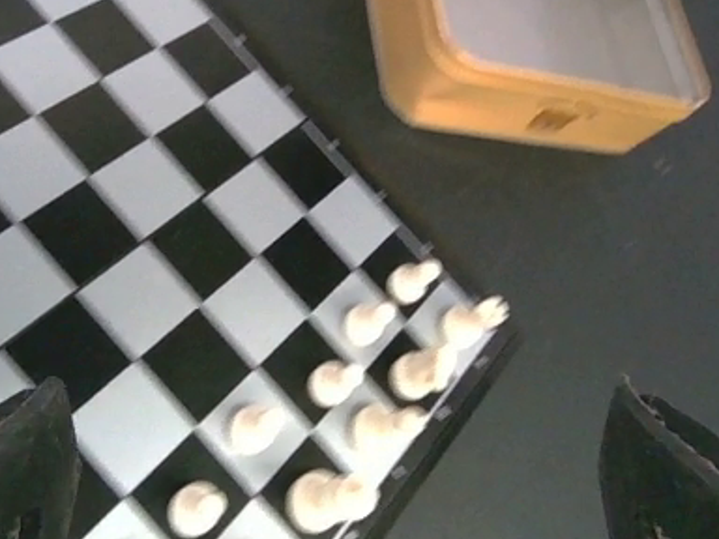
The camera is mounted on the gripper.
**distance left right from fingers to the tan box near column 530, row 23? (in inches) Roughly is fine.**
right 5 inches

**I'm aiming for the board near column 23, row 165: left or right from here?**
left

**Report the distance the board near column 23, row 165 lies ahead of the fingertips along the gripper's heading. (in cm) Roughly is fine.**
approximately 17 centimeters

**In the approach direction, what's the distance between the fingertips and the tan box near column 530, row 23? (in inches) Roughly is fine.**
approximately 15 inches

